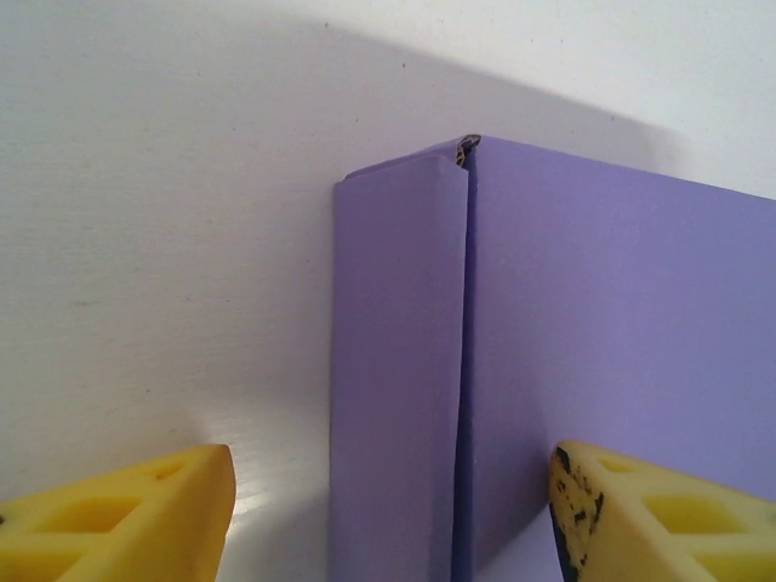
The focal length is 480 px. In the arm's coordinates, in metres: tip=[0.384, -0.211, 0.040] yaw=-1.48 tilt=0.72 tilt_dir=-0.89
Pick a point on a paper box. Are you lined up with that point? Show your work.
Paper box: at (582, 329)
Where the gripper would land if lowered straight down: (393, 467)
Error right in the picture ≈ 0.035 m
Error up in the picture ≈ 0.027 m
Picture right, in the arm's axes = (cos(yaw), sin(yaw)) = (cos(-1.48), sin(-1.48)) = (0.091, -0.996)
Picture up, in the arm's axes = (-sin(yaw), cos(yaw)) = (0.996, 0.091)
Move = error right × picture right + error up × picture up = 0.035 × (0.091, -0.996) + 0.027 × (0.996, 0.091) = (0.030, -0.032) m
Target = tip + move = (0.384, -0.211) + (0.030, -0.032) = (0.414, -0.243) m
Length of the move = √(0.030² + (-0.032)²) = 0.044 m
Lined up (within 0.02 m)? 0.044 ≥ 0.02, so no
